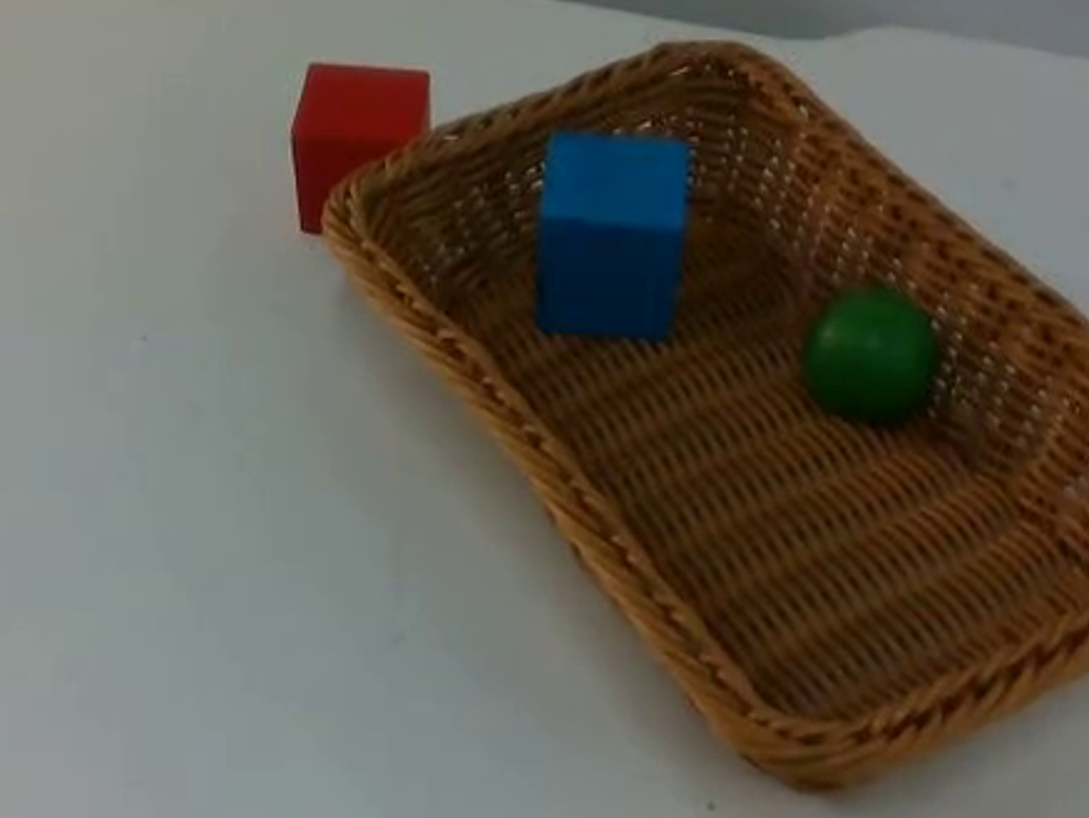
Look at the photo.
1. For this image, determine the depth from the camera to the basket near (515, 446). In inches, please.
Maybe 17.9 inches.
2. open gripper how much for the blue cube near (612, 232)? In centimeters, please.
Around 5.0 centimeters across.
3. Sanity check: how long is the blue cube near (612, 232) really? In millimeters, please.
Probably 70 millimeters.
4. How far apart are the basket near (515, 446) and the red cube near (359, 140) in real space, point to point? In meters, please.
About 0.185 meters.
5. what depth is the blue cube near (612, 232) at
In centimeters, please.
The depth is 51.3 centimeters.
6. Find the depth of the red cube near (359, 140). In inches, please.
It's roughly 22.7 inches from the lens.
